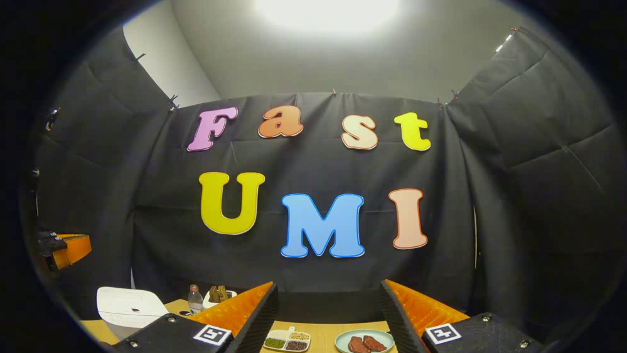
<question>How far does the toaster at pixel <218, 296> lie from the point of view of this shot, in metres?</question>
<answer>About 0.527 m from the camera.</answer>
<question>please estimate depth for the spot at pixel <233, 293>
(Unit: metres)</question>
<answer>Roughly 0.619 m from the viewpoint.</answer>
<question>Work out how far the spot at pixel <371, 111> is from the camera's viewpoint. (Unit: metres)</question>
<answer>Roughly 1.061 m.</answer>
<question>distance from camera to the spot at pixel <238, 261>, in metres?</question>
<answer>Maybe 0.748 m.</answer>
